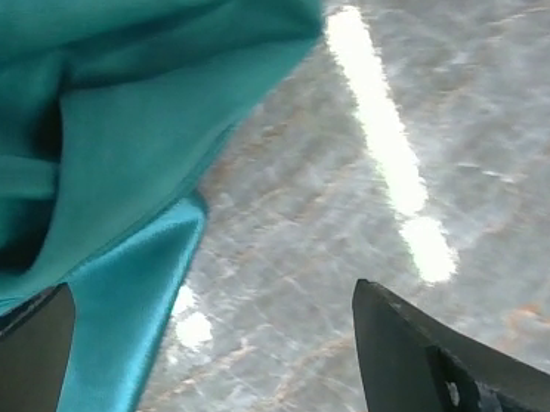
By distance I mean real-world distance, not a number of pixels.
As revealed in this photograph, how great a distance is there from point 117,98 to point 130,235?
0.172 feet

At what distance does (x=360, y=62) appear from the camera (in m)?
0.220

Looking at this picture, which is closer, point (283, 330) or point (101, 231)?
point (101, 231)

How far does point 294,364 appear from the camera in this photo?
0.254 m

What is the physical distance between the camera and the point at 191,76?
0.636 ft

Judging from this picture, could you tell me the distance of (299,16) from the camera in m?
0.197

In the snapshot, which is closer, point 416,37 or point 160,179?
point 160,179

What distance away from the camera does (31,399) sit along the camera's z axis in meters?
0.110

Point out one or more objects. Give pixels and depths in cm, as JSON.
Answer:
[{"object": "napkin", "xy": [3, 92], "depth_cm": 16.7}]

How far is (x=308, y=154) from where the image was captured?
0.227 metres

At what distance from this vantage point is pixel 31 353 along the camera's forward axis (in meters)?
0.110

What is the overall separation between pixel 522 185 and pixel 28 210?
188mm

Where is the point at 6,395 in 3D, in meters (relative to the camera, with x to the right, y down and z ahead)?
(-0.047, 0.033, 0.096)

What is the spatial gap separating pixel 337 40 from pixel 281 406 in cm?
15.8

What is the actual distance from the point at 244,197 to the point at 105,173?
6.6 cm

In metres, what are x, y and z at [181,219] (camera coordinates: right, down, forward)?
(-0.036, 0.005, 0.219)

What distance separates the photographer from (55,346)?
0.126 metres

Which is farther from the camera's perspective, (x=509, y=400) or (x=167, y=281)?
(x=167, y=281)
